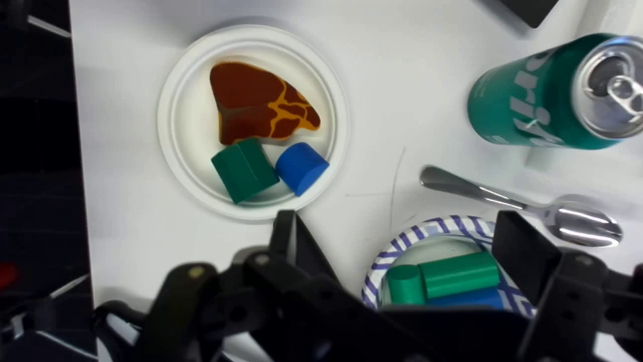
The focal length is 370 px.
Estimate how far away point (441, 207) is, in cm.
32.3
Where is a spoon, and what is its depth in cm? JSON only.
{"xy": [578, 221], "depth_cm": 31.6}
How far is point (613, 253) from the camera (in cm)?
34.1
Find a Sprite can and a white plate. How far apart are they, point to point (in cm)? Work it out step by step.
Sprite can: at (547, 95), depth ~ 21.6 cm
White plate: at (193, 125), depth ~ 29.6 cm
Difference across the image ~ 23.6 cm
Depth difference = 29.6 - 21.6 = 8.0 cm
Distance = sqrt(difference across the image**2 + depth difference**2) = sqrt(23.6**2 + 8.0**2) = 24.9 cm
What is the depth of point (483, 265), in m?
0.305
